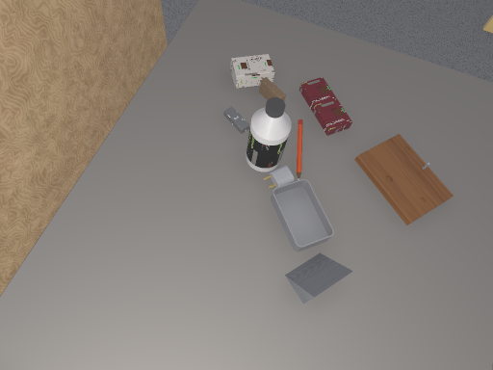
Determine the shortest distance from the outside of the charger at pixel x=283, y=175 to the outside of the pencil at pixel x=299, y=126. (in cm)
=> 1.0
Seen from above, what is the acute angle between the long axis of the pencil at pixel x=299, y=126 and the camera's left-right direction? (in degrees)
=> 85
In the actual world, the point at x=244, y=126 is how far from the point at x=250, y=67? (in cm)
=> 13.4
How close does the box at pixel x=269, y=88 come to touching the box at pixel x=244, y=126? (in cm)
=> 7.6
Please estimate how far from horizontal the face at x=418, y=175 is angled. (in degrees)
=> 0
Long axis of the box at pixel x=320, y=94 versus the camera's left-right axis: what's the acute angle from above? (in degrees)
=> 66
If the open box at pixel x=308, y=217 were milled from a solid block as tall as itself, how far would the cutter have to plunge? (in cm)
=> 2.6
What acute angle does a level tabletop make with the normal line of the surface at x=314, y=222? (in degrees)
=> 89
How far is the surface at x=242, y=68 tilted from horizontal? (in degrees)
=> 0
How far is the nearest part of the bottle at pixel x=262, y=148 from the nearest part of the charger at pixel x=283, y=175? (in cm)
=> 0.6
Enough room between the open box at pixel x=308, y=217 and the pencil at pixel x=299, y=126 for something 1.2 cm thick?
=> Nope.
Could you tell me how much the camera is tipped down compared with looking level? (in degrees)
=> 64
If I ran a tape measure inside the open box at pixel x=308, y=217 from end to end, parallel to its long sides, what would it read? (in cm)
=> 10.9
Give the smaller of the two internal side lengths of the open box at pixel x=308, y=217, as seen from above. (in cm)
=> 6.7
